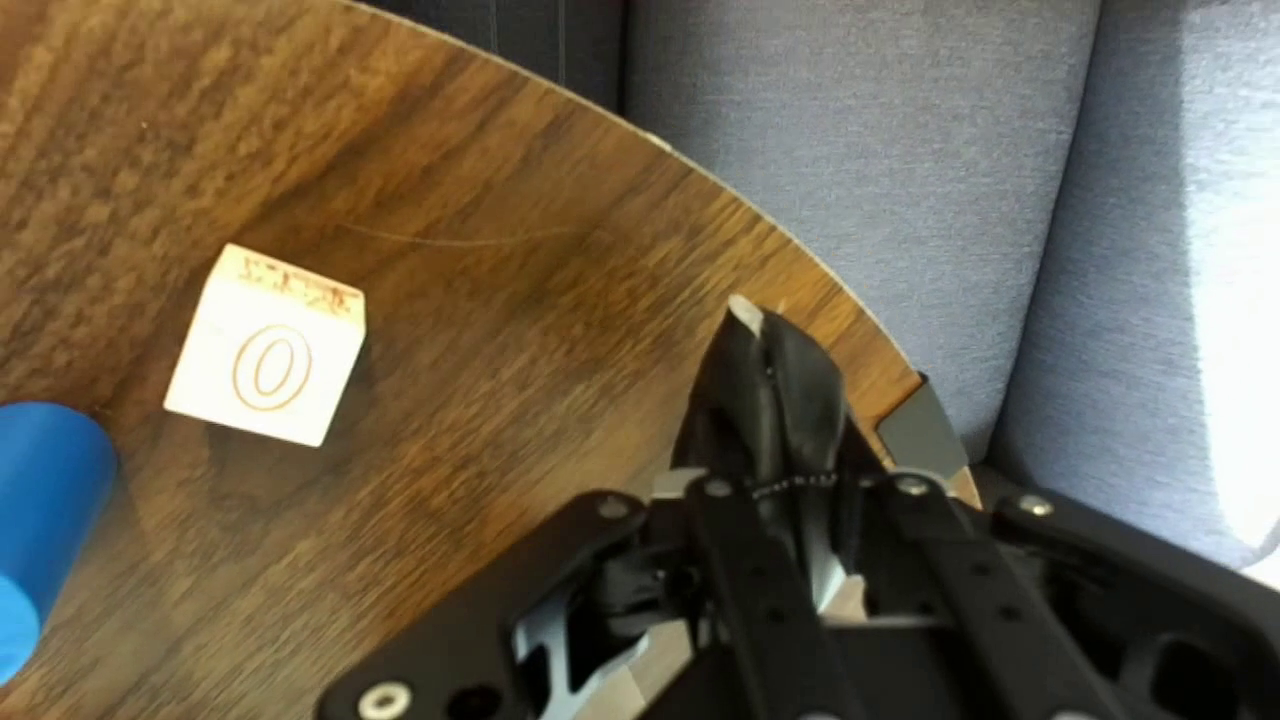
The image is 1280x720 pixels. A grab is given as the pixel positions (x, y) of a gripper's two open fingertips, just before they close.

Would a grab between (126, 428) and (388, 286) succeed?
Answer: No

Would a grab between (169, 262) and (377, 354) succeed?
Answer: Yes

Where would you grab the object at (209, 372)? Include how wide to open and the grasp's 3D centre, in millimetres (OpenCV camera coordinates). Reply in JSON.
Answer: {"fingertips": [[137, 289], [386, 364]], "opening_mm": 53, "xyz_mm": [-85, -8, 168]}

